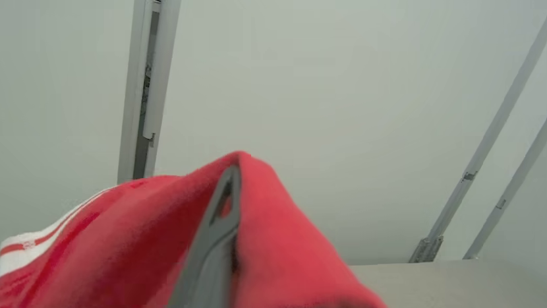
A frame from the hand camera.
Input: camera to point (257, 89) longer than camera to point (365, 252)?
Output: No
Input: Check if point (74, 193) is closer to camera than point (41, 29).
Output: No
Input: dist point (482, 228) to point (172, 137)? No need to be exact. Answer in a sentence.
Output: Measured in 3D, the distance from point (482, 228) to point (172, 137) is 106cm.
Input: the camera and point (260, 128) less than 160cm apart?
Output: Yes
